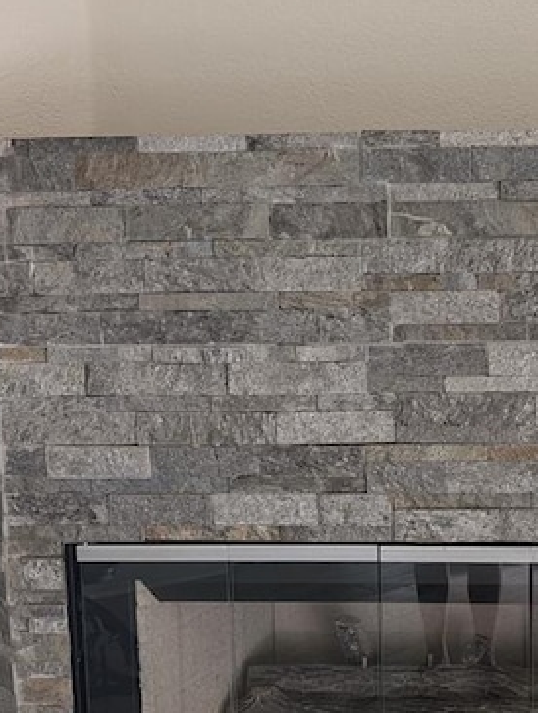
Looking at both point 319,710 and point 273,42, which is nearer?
point 319,710

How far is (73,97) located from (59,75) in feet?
0.15

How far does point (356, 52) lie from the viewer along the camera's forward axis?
230cm

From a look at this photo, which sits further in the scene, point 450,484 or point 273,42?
point 273,42

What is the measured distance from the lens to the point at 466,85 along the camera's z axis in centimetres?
224

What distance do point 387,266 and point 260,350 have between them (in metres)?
0.22

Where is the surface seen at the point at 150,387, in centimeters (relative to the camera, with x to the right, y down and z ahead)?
(-17, 5, 187)

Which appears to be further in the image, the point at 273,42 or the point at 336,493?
the point at 273,42

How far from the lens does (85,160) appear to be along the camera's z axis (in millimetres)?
1850

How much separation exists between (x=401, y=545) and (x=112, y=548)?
0.44 m

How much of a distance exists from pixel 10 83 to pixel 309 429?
3.11ft

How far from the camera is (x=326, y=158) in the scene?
1786mm

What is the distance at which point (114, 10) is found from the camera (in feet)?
8.04

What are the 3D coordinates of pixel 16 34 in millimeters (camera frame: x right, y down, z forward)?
(-449, -576, 2365)

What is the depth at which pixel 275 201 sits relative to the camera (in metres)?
1.81

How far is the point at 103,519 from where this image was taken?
191 centimetres

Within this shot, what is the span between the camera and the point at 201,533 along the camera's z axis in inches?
74.5

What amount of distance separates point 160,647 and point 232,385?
46 centimetres

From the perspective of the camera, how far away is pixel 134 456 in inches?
74.3

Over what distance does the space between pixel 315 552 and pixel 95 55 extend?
1.12 metres

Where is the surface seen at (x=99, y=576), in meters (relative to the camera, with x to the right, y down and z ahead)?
(-0.26, 0.34, 1.95)
